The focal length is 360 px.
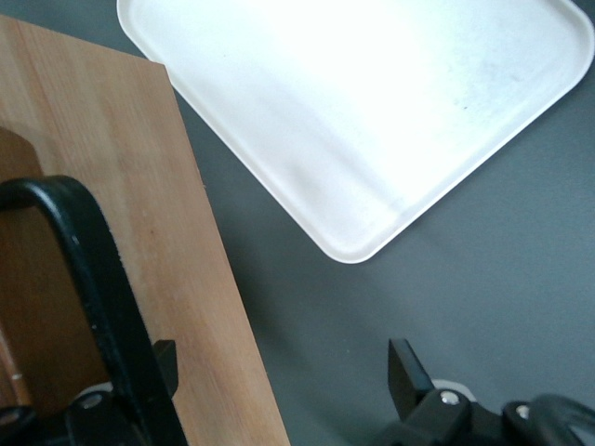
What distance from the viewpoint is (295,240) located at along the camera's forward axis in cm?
37.7

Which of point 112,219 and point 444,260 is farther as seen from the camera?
point 444,260

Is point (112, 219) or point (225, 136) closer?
point (112, 219)

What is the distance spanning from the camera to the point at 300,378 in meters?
0.417

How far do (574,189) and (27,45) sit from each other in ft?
1.166

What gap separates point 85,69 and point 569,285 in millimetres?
370

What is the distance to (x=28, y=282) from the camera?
0.123 m

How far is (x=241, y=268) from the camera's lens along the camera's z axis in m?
0.412

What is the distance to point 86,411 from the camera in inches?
3.74

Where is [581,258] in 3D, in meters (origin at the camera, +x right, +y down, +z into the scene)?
(0.226, 0.029, 0.287)

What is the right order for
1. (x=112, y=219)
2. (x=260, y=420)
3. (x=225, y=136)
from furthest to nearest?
(x=225, y=136), (x=260, y=420), (x=112, y=219)

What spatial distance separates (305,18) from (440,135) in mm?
159

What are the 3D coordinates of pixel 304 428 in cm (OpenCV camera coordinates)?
(0.3, 25.1, 43.3)

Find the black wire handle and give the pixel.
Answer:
(88, 269)

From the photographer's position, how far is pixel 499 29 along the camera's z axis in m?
0.270

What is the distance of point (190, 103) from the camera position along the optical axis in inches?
14.97

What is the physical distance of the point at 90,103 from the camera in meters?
0.166

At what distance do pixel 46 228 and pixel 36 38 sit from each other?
0.086 metres
